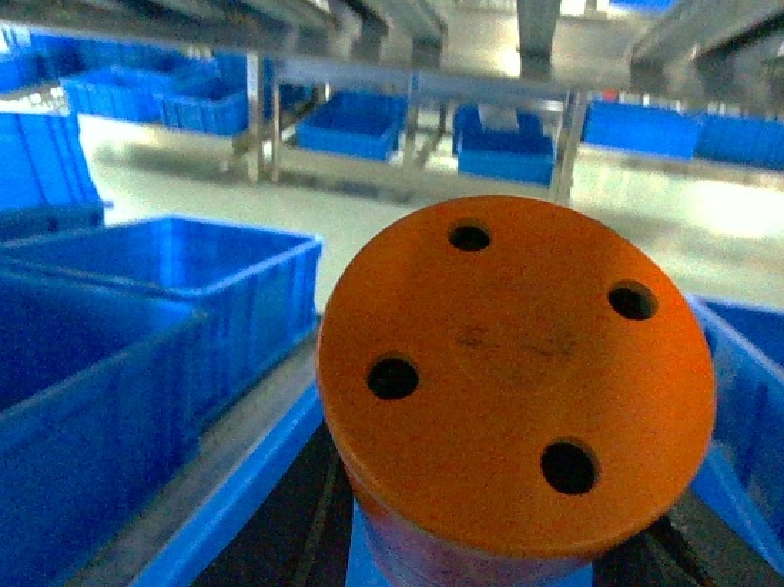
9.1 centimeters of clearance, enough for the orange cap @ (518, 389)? Yep.
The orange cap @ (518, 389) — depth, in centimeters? 6.4
